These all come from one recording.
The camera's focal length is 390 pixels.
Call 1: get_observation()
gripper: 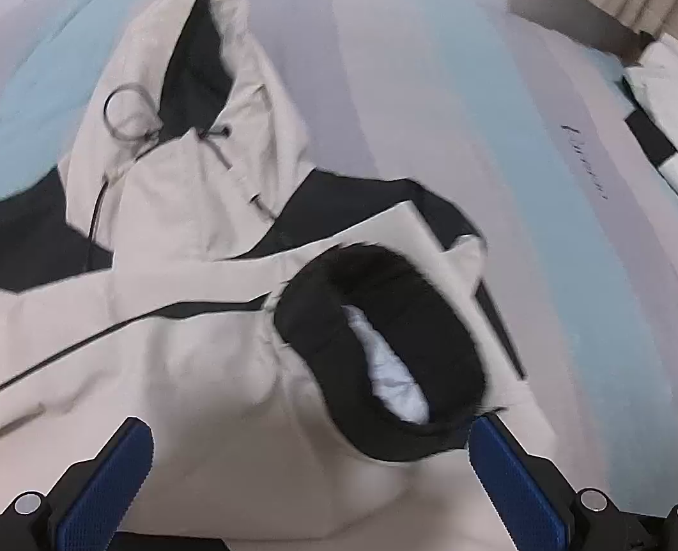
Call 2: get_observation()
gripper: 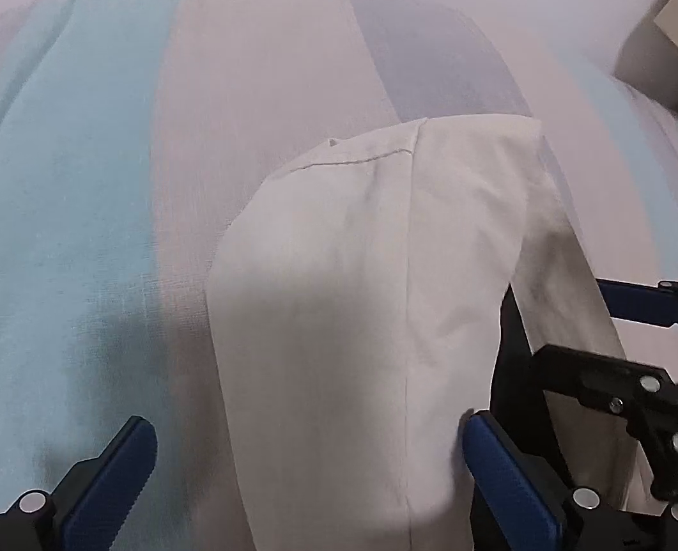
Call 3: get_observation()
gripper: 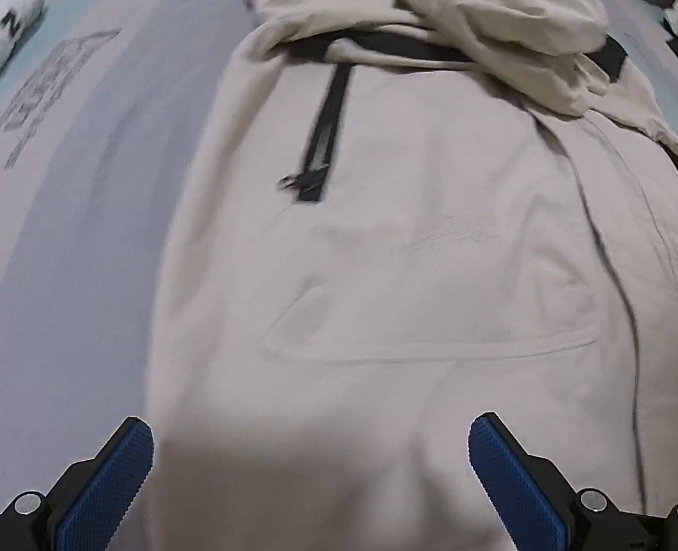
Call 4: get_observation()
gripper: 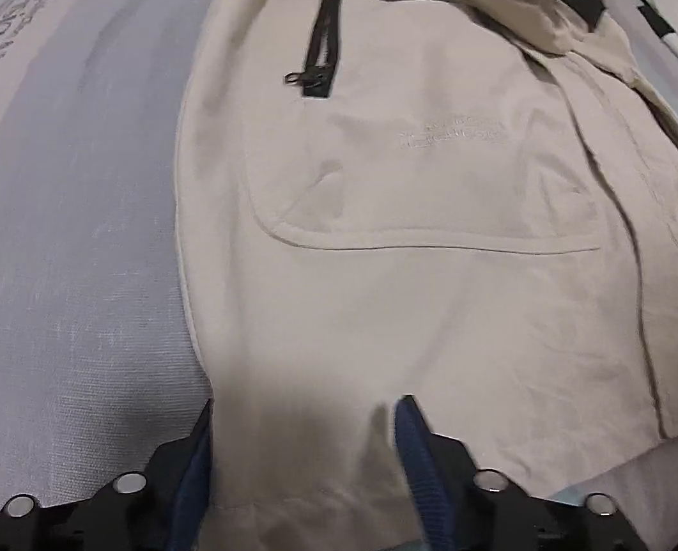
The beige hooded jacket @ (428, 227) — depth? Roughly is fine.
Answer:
The camera is separated from the beige hooded jacket @ (428, 227) by 0.16 m.
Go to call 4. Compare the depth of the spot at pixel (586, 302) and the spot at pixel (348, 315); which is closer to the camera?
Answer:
Of the two, the spot at pixel (586, 302) and the spot at pixel (348, 315), the one nearest the camera is the spot at pixel (348, 315).
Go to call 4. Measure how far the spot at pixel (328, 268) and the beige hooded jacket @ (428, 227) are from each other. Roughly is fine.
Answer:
Straight-line distance, the spot at pixel (328, 268) to the beige hooded jacket @ (428, 227): 0.05 m.
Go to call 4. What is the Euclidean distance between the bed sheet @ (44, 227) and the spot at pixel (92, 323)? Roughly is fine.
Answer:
The spot at pixel (92, 323) lies at a distance from the bed sheet @ (44, 227) of about 0.06 m.
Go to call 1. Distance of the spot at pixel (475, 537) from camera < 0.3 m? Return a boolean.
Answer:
true
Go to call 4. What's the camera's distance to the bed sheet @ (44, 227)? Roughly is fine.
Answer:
The distance between the lens and the bed sheet @ (44, 227) is 0.14 m.
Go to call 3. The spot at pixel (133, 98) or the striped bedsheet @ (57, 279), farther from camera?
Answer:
Out of the spot at pixel (133, 98) and the striped bedsheet @ (57, 279), the one further from the camera is the spot at pixel (133, 98).
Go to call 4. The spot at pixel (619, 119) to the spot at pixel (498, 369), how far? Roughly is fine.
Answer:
The actual distance between the spot at pixel (619, 119) and the spot at pixel (498, 369) is close to 0.26 m.
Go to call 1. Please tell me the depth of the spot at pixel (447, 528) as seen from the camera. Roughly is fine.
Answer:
The depth of the spot at pixel (447, 528) is 0.16 m.
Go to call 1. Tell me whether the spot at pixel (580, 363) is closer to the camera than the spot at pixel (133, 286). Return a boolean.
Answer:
false
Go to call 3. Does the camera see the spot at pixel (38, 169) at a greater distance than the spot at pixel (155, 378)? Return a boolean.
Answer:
true
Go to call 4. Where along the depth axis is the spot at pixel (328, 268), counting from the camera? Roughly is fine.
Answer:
The z-distance from the camera to the spot at pixel (328, 268) is 0.15 m.
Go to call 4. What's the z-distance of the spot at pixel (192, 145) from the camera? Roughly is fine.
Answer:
The camera is separated from the spot at pixel (192, 145) by 0.16 m.
